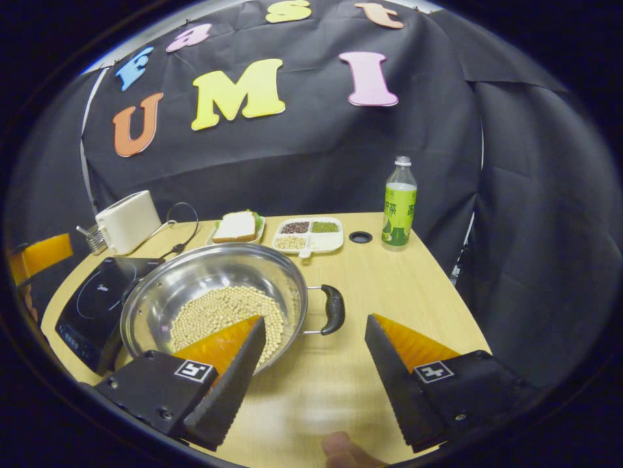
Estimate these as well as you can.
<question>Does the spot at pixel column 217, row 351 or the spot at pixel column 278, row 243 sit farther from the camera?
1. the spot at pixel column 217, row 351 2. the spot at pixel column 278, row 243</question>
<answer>2. the spot at pixel column 278, row 243</answer>
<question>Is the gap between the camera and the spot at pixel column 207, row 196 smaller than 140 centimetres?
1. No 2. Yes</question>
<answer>2. Yes</answer>
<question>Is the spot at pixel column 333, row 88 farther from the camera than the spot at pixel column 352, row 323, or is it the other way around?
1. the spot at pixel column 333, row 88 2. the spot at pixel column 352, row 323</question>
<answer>1. the spot at pixel column 333, row 88</answer>
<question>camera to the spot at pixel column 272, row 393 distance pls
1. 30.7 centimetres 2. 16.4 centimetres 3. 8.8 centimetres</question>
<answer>2. 16.4 centimetres</answer>
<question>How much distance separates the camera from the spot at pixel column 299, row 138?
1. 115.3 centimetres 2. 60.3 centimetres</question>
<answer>2. 60.3 centimetres</answer>
